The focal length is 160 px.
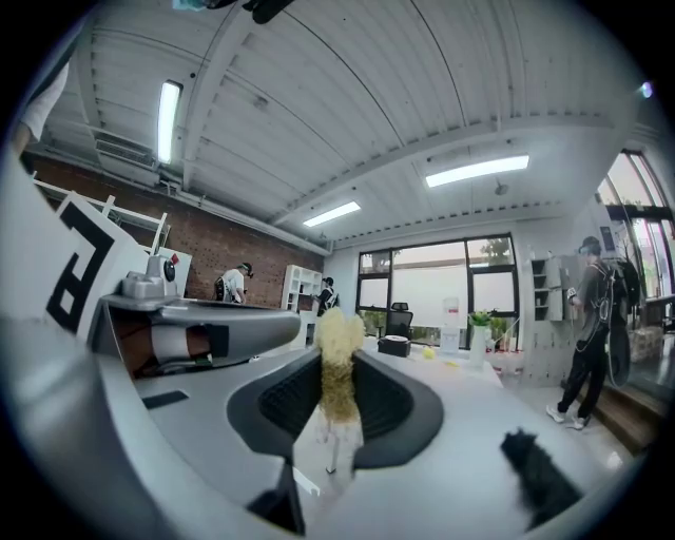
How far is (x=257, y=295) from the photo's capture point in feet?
10.910

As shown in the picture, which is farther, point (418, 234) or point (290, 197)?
point (418, 234)

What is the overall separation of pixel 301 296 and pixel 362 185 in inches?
116.27

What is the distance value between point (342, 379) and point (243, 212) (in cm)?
422.8

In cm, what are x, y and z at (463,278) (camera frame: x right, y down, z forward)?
(248.6, 14.1, 275.7)

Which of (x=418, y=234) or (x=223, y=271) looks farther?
(x=418, y=234)

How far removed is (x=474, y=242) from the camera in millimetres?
2713

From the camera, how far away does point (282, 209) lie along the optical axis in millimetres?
3139

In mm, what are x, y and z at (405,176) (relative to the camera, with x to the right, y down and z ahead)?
(946, -1400, 2031)

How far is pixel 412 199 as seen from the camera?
98.93 inches

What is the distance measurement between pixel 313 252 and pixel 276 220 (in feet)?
5.305

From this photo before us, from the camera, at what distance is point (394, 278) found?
12.240 feet

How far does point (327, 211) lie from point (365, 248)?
1.993m

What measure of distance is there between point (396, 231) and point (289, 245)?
8.852 feet

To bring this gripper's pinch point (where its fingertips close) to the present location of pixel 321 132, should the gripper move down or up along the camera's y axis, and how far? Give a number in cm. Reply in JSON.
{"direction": "up", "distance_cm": 166.7}

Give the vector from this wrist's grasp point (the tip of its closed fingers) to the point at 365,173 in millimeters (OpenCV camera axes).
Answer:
(320, -1314, 1721)

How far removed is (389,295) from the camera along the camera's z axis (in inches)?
144.81

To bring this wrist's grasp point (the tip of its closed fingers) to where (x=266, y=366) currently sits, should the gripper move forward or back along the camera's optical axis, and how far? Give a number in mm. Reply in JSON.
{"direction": "back", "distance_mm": 28}

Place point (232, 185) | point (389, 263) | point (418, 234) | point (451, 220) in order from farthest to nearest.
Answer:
point (389, 263) > point (418, 234) > point (451, 220) > point (232, 185)

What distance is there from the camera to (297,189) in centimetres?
252.6

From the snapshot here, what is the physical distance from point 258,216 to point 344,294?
2.954 metres

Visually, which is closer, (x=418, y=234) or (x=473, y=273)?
(x=473, y=273)

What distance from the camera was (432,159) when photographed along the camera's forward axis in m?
1.627

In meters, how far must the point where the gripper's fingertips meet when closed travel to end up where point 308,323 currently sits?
3.860

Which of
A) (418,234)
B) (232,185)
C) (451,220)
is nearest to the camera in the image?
(232,185)

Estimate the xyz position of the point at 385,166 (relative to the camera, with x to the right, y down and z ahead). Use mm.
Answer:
(534, -1272, 1663)

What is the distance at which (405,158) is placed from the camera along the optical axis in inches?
59.25
